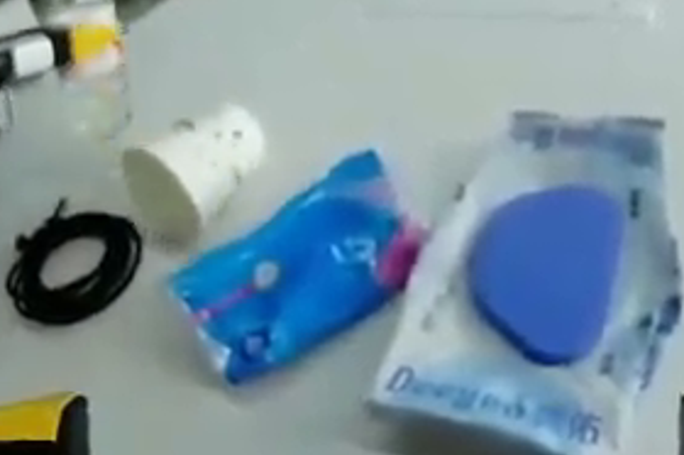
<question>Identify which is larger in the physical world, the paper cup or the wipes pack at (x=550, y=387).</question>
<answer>wipes pack</answer>
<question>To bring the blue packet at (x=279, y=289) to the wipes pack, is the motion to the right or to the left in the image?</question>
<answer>right</answer>
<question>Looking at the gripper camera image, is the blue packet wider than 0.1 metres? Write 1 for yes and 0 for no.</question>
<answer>0</answer>
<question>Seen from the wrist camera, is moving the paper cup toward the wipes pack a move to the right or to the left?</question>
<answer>right</answer>
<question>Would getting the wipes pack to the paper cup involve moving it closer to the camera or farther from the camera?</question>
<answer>farther</answer>
